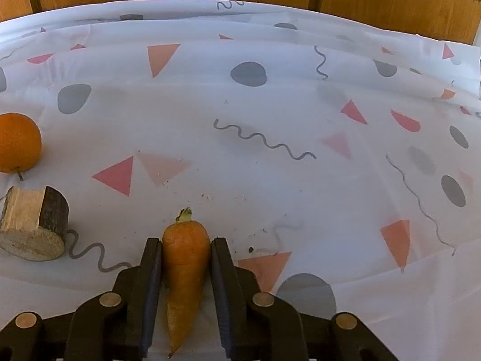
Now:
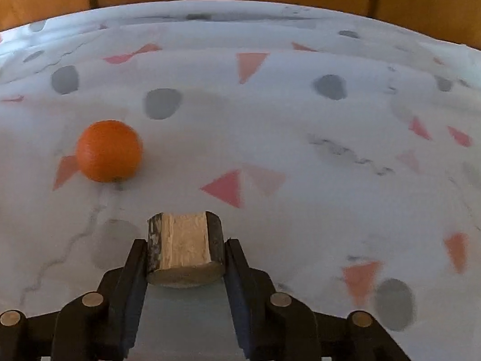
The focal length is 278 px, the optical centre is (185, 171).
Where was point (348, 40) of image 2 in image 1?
[283, 31]
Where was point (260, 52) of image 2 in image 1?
[173, 43]
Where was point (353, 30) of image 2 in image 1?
[291, 22]
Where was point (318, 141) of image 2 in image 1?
[226, 127]
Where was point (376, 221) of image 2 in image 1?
[288, 209]
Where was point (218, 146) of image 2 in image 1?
[117, 135]
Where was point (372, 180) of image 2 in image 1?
[287, 165]
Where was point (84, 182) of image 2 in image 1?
out of view
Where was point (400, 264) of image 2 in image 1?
[318, 257]
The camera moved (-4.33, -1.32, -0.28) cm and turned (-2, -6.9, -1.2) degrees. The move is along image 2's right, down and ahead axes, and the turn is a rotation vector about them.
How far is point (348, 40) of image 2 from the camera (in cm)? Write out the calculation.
In image 1: (283, 31)
Lens distortion: too large to triangulate
Depth: about 25.4 cm
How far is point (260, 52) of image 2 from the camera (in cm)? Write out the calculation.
In image 1: (173, 43)
Lens distortion: too large to triangulate
Depth: about 20.0 cm
